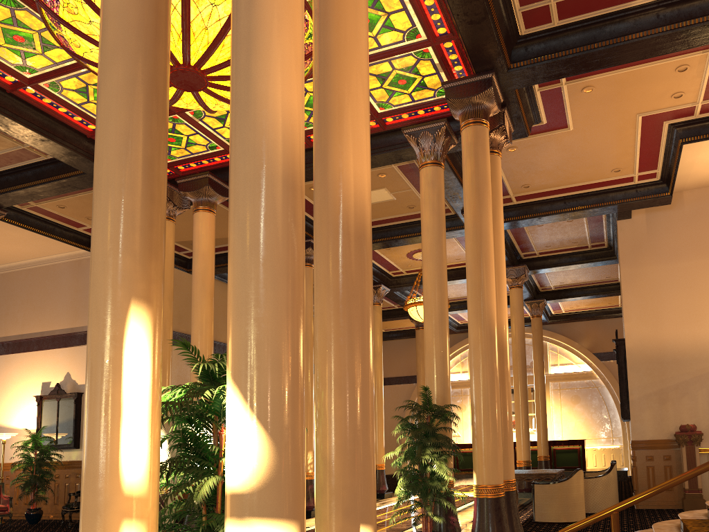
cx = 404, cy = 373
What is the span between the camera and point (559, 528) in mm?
9671

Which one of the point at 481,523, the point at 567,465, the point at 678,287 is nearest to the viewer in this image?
the point at 481,523

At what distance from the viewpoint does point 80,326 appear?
14228 millimetres

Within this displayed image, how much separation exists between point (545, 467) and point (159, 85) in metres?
17.2

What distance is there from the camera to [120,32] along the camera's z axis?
3070 mm

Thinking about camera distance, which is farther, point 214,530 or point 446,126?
point 446,126

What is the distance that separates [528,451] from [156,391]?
13.0m

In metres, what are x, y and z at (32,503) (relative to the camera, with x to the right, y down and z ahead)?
(-7.82, 2.77, 12.82)

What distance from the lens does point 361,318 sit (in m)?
3.45

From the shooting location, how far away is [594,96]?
27.9 ft

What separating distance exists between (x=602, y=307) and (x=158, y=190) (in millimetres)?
21049

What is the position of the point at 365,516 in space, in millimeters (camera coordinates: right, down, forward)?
(-191, 788, 3316)

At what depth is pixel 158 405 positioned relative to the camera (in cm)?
302

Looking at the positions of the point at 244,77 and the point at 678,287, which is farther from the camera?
the point at 678,287

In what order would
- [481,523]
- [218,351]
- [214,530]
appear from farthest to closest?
[218,351] → [481,523] → [214,530]

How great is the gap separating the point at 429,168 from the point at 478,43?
1.97m

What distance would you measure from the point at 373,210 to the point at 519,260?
5.16 m

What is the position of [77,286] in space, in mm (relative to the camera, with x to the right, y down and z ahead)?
(-7794, -2076, 14394)

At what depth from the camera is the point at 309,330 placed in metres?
12.9

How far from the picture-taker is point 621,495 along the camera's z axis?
1469 centimetres

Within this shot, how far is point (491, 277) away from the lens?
730 centimetres

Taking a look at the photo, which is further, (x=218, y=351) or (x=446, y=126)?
(x=218, y=351)

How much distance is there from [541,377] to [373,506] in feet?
53.9
